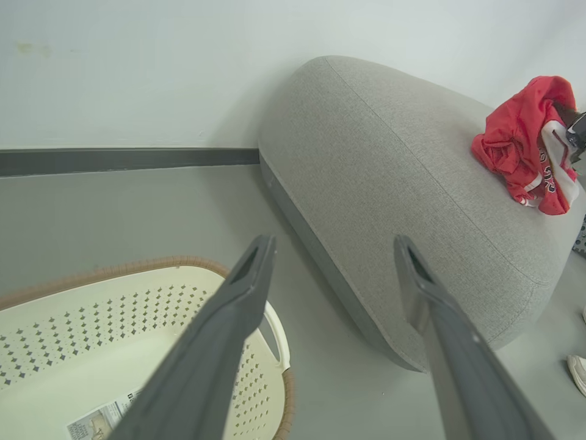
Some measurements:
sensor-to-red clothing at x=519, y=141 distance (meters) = 0.37
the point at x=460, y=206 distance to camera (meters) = 0.36
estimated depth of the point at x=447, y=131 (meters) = 0.45
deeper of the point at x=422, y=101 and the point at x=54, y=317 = point at x=422, y=101
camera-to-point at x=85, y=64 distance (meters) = 0.43
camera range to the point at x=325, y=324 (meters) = 0.56
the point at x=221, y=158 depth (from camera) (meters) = 0.69
